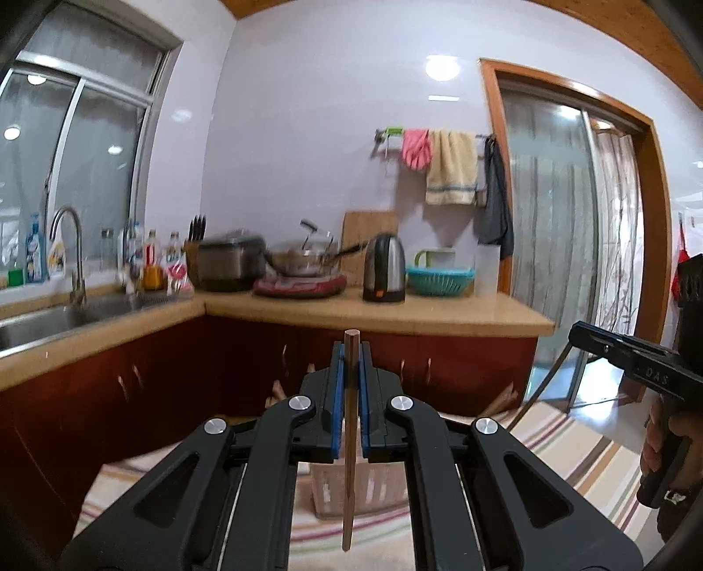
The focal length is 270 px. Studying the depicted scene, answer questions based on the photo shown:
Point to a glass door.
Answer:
(567, 245)

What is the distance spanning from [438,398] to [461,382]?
8.2cm

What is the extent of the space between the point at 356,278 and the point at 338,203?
382 millimetres

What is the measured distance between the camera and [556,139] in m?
1.170

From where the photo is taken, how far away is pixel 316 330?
0.768 meters

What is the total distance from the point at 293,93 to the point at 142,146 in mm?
915

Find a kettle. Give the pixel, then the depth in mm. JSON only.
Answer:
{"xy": [385, 268], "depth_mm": 854}

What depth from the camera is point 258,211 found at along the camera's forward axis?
4.514 ft

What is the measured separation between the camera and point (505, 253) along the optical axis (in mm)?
1045

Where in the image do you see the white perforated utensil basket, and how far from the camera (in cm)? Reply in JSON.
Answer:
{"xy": [333, 486], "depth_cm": 26.3}

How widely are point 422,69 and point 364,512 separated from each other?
1.717 metres

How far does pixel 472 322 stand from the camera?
663 mm

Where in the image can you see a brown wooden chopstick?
[349, 444]

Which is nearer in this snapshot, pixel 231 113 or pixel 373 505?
pixel 373 505

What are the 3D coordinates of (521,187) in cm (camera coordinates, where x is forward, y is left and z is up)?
(130.0, -99.2, 56.4)

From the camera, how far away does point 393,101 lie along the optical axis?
1148mm

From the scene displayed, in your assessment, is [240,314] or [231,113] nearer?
[240,314]

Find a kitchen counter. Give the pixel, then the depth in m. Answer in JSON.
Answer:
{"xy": [395, 309], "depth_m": 0.812}

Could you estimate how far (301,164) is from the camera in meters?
1.295

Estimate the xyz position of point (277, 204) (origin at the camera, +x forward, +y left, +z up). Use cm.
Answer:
(134.7, 39.2, 41.6)

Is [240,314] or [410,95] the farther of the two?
[410,95]

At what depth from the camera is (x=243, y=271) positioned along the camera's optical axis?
1004 millimetres
